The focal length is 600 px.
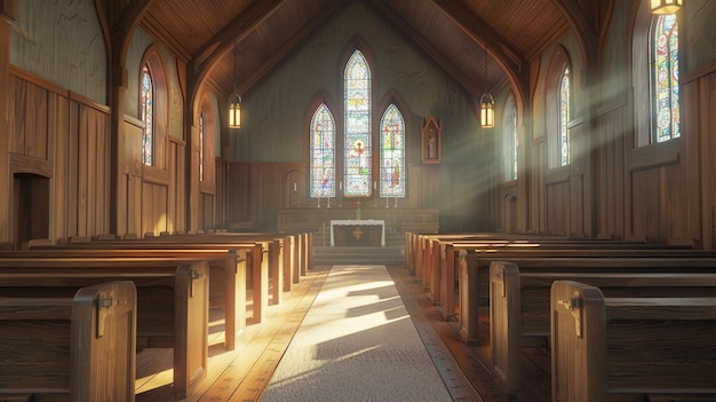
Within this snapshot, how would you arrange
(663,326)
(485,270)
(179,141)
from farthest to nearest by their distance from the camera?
(179,141)
(485,270)
(663,326)

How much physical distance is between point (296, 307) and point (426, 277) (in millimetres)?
2205

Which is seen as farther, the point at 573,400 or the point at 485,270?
the point at 485,270

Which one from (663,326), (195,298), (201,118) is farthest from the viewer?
(201,118)

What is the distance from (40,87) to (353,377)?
5.96 m

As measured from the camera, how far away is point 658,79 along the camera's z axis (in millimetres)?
7988

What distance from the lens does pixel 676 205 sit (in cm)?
723

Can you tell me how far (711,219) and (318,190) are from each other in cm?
1130

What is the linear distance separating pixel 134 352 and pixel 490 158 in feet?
47.6

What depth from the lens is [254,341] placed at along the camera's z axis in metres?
4.70

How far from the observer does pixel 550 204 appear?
11.7m

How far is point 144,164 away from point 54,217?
124 inches

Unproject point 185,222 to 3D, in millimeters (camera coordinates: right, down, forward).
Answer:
(-3638, 459, 12758)

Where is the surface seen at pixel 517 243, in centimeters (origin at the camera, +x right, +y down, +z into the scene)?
(181, 48, 684)

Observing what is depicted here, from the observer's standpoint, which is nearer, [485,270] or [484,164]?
[485,270]

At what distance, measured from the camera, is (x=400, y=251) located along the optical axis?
13.0m

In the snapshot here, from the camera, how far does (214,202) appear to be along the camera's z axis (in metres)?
15.2

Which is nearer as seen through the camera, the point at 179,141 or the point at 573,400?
the point at 573,400

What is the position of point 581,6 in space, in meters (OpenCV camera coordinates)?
(3.56, -3.09, 9.60)

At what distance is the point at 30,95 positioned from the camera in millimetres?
7184

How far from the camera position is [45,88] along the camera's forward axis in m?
7.52

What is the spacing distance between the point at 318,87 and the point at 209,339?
1244 centimetres

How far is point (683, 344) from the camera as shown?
201 centimetres
